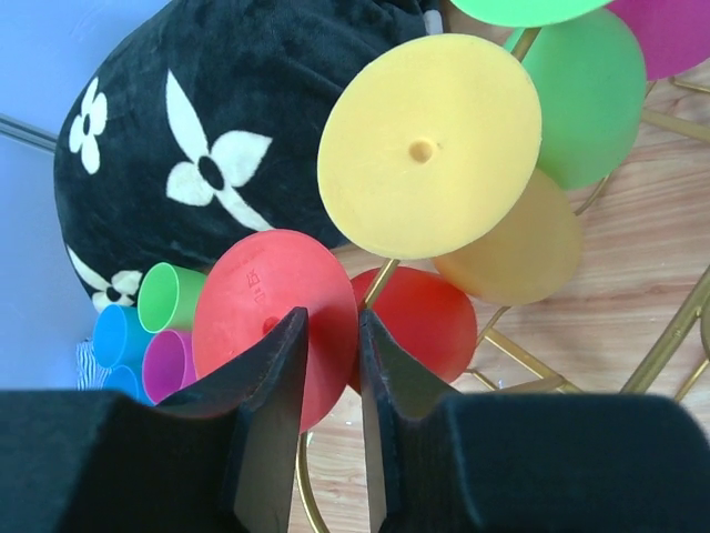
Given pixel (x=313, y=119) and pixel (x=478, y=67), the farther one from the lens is pixel (x=313, y=119).
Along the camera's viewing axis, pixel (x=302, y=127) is 37.6 cm out.
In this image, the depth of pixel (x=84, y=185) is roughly 54.4 cm.
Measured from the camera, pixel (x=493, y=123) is 12.2 cm away.
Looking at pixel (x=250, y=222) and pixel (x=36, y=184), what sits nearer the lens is pixel (x=250, y=222).
